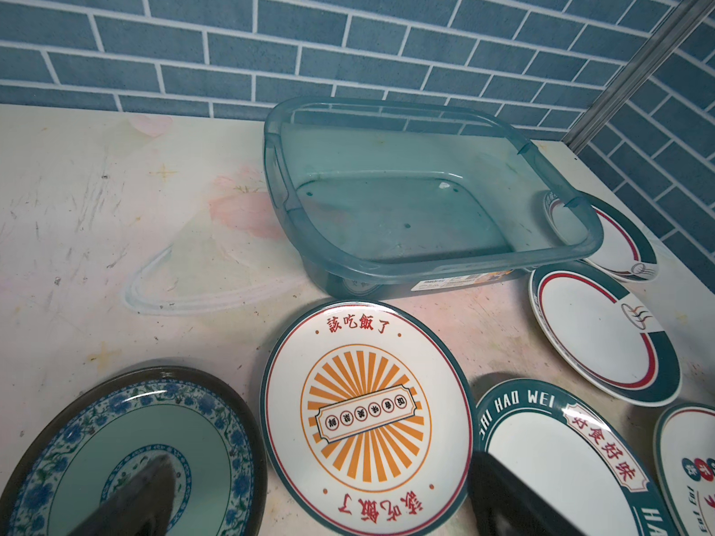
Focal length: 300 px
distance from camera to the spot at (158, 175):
33.8 cm
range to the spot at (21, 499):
14.9 cm
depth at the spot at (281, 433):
22.0 cm
